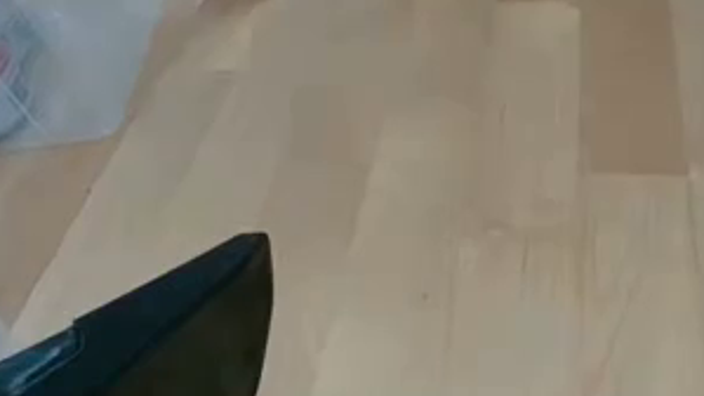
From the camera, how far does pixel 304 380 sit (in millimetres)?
295

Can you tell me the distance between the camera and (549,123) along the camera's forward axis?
0.354 meters

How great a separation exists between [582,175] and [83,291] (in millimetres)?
225

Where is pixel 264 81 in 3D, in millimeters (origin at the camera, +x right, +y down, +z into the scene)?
(-47, -64, 419)

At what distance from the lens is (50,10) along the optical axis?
1.237ft

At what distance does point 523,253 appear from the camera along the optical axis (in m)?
0.310

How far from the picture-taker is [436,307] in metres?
0.302

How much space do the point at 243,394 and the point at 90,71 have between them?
0.345 meters

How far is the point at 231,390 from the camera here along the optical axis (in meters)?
0.095

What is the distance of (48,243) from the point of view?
37.0 cm

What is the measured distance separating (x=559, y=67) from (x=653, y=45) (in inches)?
1.96

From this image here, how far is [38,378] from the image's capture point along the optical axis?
69 millimetres

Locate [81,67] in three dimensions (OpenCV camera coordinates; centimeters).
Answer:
(-14.0, -6.9, 40.3)

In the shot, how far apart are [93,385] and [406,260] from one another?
25.7 centimetres

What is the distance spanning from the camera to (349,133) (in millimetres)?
378

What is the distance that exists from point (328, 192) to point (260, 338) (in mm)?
252

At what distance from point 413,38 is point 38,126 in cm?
20.4

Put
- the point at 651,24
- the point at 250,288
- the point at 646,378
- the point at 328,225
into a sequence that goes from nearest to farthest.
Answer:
the point at 250,288 → the point at 646,378 → the point at 328,225 → the point at 651,24

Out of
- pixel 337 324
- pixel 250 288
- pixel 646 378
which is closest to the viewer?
pixel 250 288

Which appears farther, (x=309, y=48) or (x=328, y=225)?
(x=309, y=48)

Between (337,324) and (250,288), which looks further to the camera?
(337,324)

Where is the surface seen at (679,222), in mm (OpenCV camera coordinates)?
(134, 10, 303)

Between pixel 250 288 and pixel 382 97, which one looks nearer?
pixel 250 288
